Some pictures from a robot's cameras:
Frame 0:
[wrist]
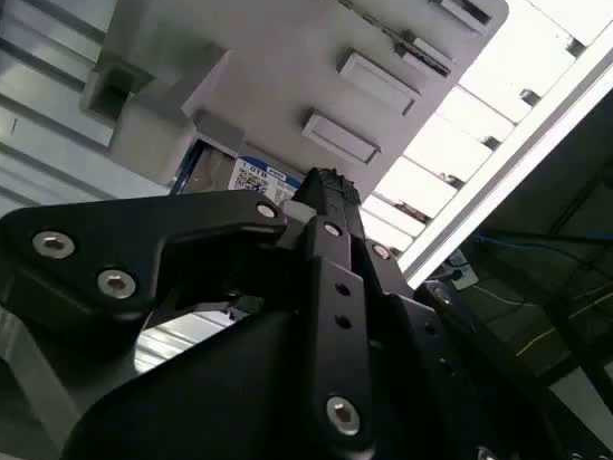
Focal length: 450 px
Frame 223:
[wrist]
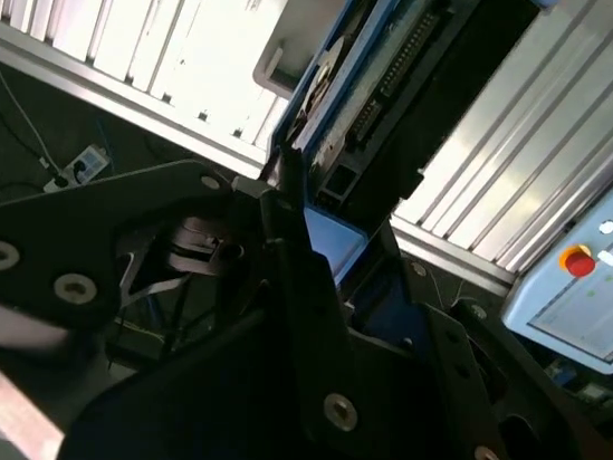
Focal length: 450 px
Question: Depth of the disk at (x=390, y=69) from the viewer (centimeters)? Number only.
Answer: 10.5

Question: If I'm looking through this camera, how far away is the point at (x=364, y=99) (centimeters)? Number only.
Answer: 11.0

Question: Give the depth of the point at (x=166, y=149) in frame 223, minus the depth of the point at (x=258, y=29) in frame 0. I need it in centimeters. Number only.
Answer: 106.8

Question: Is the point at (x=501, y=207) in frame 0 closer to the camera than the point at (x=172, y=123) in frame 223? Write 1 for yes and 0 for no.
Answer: 0

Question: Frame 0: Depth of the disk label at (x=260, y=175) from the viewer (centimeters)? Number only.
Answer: 29.8

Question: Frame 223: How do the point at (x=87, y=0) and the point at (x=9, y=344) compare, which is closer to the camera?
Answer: point at (x=9, y=344)

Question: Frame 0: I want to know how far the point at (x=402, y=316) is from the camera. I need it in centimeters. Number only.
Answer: 9.5

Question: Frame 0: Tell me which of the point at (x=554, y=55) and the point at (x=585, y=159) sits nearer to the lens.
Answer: point at (x=554, y=55)

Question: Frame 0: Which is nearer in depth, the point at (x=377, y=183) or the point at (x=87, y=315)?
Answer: point at (x=87, y=315)

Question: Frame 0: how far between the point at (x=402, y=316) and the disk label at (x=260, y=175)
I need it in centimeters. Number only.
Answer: 21.6

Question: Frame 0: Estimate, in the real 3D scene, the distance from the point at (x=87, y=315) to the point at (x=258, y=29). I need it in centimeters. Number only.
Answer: 26.2

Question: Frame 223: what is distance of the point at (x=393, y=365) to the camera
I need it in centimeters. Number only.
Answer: 8.9

